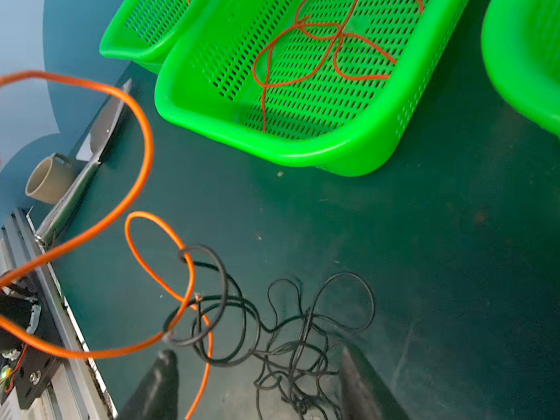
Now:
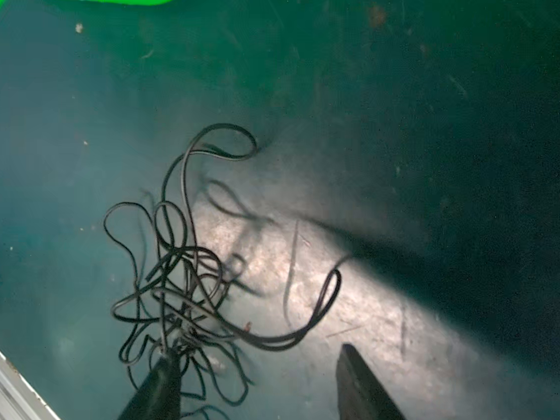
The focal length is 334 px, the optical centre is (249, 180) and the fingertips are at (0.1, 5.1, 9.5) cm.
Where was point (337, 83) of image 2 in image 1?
[448, 244]
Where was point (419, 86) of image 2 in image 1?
[499, 258]
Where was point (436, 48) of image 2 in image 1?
[516, 241]
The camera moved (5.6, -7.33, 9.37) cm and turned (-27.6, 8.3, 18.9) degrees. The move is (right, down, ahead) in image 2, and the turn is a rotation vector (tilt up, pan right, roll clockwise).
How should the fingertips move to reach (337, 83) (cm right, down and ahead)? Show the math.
Same point in image 1: (448, 244)
Lens distortion: small, but non-square pixels can throw off triangulation
Depth ≈ 12.8 cm
Right of the camera ≈ 3.4 cm
Down from the camera ≈ -3.5 cm
From the fingertips = (right, down, depth) − fingertips = (3.4, -3.5, 12.8) − (0.1, 5.1, 9.5) = (3.3, -8.6, 3.3) cm
Between the fingers? no
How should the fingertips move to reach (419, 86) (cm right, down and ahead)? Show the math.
Same point in image 1: (499, 258)
Lens distortion: small, but non-square pixels can throw off triangulation
Depth ≈ 11.5 cm
Right of the camera ≈ 5.8 cm
Down from the camera ≈ -3.0 cm
From the fingertips = (right, down, depth) − fingertips = (5.8, -3.0, 11.5) − (0.1, 5.1, 9.5) = (5.7, -8.1, 2.0) cm
Between the fingers? no
